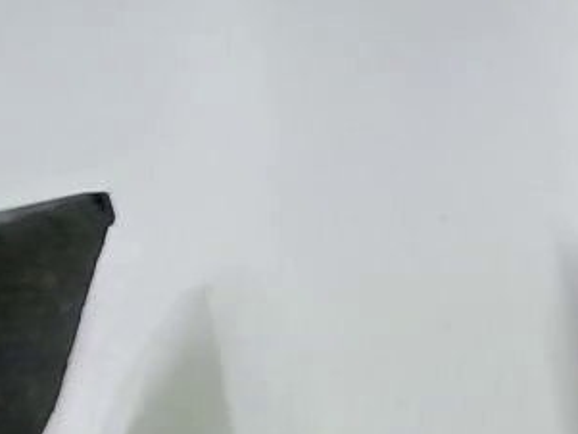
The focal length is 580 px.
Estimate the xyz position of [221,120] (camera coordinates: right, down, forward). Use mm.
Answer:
(-20, -30, 175)

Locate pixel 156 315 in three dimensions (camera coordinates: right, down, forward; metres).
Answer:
(-0.029, 0.021, 0.130)

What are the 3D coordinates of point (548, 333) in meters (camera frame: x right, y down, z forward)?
(0.048, 0.022, 0.107)

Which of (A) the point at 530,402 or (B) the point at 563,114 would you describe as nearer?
(A) the point at 530,402

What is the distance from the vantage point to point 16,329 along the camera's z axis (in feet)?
0.242

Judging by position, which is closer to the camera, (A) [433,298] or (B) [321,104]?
(A) [433,298]

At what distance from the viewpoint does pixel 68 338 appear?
0.086m

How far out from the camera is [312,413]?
10.7 centimetres

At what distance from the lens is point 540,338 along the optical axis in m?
0.107

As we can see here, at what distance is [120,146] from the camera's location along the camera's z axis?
0.583 feet

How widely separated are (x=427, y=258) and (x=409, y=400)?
3.2cm

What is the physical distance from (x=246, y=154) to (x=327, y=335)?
0.063m

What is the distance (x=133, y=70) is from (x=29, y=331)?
0.148 meters

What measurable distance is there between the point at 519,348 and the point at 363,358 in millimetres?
29

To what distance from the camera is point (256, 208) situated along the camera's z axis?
0.146 meters

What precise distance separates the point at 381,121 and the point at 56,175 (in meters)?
0.097

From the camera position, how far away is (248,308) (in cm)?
12.6

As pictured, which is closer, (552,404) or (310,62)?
(552,404)

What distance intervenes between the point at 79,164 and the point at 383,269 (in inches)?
3.99

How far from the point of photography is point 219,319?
126mm

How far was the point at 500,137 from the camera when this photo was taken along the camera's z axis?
0.474ft
